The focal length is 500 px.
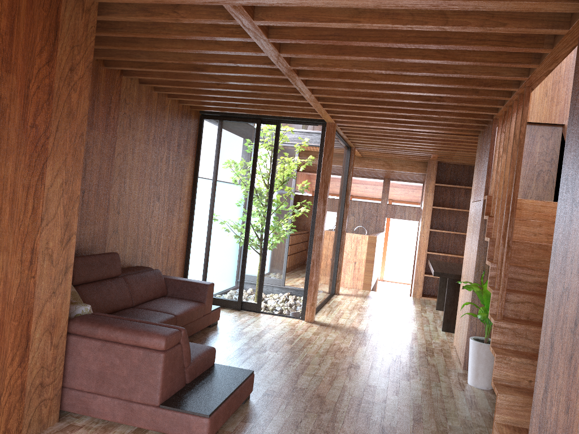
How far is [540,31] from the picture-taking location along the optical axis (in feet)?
7.94

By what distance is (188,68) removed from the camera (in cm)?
398

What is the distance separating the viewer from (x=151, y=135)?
5004 mm

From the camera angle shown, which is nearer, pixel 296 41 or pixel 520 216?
pixel 296 41

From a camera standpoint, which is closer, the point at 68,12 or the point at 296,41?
the point at 68,12

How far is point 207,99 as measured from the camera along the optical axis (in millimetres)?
5144

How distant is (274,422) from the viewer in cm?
306

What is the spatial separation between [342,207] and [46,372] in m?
5.56

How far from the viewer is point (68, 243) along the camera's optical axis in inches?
106

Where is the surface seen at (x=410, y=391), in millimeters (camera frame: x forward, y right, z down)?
(3858, 866, 1320)

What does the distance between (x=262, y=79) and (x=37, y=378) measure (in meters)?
2.73

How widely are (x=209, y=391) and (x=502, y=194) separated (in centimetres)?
255

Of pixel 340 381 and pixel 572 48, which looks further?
pixel 340 381

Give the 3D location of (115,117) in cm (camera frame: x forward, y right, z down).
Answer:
(438, -159, -90)

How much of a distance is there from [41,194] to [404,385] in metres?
2.97

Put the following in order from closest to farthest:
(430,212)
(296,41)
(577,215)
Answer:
(577,215) < (296,41) < (430,212)

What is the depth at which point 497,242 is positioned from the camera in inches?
150

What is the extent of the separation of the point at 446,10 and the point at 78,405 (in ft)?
9.39

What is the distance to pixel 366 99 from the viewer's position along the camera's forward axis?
14.1 ft

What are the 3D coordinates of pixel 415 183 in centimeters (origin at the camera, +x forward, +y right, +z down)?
(1082, 255, -78)

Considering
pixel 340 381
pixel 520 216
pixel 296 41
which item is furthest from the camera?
pixel 520 216

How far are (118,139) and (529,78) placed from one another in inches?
131

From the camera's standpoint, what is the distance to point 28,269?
2414 mm
